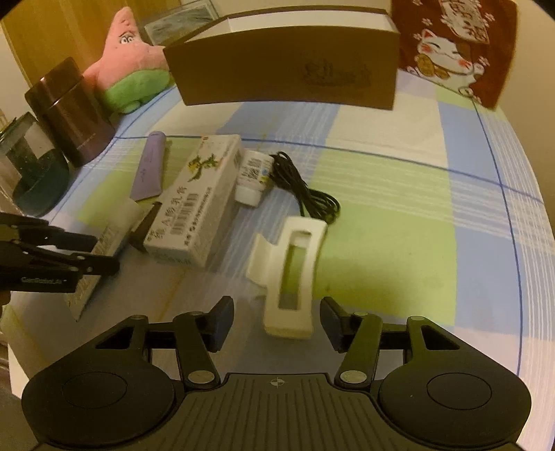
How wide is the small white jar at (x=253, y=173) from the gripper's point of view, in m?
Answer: Around 0.030 meters, I'd say.
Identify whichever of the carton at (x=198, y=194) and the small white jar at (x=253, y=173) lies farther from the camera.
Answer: It's the small white jar.
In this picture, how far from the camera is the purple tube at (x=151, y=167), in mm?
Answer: It's 289 millimeters away.
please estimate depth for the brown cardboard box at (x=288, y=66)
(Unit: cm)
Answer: Its depth is about 29.3 centimeters.
